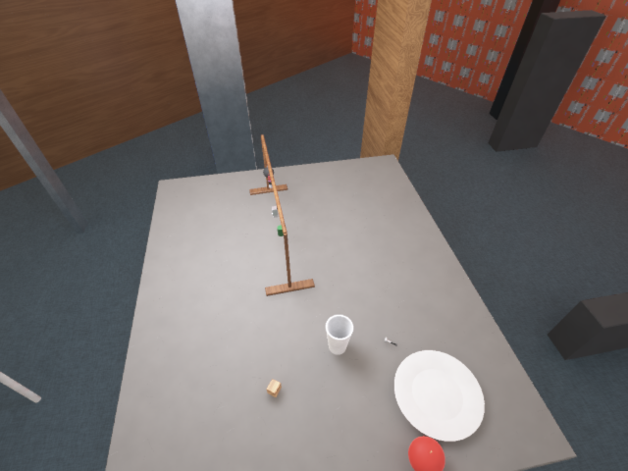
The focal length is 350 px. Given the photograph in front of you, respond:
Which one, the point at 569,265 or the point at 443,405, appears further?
the point at 569,265

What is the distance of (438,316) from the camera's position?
108.5cm

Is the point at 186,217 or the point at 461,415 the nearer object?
the point at 461,415

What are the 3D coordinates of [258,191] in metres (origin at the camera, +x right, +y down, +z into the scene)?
(-0.233, -0.183, 1.478)

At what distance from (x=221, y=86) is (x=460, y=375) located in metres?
1.80

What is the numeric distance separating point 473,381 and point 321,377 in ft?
1.33

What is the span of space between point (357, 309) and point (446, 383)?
317 millimetres

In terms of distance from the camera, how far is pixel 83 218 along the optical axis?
7.827 feet

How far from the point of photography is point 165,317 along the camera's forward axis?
1083 mm

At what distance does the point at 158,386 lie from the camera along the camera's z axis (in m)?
0.94

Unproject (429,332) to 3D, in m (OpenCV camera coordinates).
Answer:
(0.344, 0.288, 1.049)

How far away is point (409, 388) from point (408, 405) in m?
0.05

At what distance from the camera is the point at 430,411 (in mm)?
893

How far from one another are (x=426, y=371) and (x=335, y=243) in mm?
527

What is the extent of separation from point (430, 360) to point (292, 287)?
461 millimetres

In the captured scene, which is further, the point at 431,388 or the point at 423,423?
the point at 431,388

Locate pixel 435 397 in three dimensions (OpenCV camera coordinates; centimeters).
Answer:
(31.6, 42.3, 91.6)

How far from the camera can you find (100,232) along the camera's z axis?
7.780 feet

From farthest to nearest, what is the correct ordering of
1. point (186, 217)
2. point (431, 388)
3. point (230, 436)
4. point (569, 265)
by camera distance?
point (569, 265)
point (186, 217)
point (431, 388)
point (230, 436)

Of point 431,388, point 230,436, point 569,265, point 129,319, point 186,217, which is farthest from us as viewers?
point 569,265

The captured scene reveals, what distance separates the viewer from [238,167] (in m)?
2.33

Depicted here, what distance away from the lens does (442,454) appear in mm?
776

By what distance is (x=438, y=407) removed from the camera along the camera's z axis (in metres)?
0.90
